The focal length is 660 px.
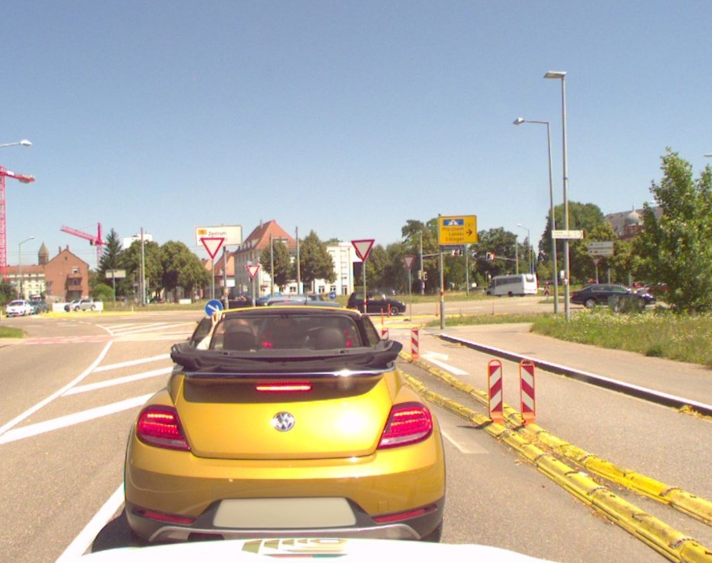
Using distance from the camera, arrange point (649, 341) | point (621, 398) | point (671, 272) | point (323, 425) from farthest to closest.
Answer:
point (671, 272), point (649, 341), point (621, 398), point (323, 425)

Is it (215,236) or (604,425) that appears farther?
(215,236)

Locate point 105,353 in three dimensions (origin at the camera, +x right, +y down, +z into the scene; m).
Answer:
(-7.37, 2.06, 18.37)

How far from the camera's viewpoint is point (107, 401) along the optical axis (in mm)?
9324

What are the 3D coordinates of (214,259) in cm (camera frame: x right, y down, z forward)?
(-479, -70, 2124)

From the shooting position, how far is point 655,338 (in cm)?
1395

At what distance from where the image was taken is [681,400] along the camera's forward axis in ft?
29.2

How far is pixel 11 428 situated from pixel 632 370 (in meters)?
9.69

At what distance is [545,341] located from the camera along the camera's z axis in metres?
17.8

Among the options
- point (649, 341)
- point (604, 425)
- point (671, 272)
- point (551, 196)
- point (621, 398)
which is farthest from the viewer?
point (551, 196)

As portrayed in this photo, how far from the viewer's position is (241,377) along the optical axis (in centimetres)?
341

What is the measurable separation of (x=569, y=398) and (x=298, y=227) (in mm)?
67882

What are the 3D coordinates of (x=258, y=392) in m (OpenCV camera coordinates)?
(-0.55, 0.59, 3.48)

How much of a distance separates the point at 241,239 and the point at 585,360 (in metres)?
15.5

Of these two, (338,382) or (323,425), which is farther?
(338,382)

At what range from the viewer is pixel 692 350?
12.8 meters

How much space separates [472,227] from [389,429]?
917 inches

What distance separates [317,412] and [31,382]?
10.7 m

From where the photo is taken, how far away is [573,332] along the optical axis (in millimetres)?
18051

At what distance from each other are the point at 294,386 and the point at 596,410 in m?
6.18

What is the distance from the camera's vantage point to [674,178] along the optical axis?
2541 centimetres

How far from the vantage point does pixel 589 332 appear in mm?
17334
